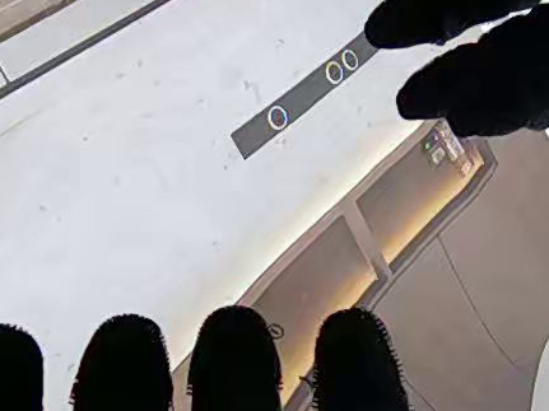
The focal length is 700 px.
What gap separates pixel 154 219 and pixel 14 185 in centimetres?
14.7

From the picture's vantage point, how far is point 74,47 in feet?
2.320

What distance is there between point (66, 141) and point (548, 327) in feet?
2.702

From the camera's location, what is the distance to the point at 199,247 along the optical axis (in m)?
0.759

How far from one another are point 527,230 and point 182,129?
0.644 metres

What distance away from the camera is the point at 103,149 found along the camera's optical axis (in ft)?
2.342

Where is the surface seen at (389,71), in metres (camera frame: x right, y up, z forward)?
(0.161, 0.186, 1.016)

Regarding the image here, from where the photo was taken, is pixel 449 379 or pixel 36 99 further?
pixel 449 379

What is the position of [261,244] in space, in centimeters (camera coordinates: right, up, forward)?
(-1.6, -4.7, 81.2)

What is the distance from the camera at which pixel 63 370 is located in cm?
64.1

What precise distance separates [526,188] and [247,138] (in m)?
0.560

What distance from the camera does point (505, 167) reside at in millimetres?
1138

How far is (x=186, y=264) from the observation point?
746 mm

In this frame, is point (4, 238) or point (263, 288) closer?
point (4, 238)

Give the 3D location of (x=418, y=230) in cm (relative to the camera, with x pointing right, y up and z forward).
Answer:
(20.1, -3.8, 98.6)

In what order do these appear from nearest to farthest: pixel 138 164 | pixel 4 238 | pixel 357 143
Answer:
1. pixel 4 238
2. pixel 138 164
3. pixel 357 143

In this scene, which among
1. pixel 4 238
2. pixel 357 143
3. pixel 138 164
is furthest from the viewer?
pixel 357 143

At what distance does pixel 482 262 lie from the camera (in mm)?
1061

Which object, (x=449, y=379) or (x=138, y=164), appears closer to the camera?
(x=138, y=164)

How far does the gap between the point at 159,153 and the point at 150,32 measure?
0.134 metres

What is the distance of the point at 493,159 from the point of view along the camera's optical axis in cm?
112.6

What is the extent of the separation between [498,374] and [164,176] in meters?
0.600

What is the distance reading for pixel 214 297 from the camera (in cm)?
75.9
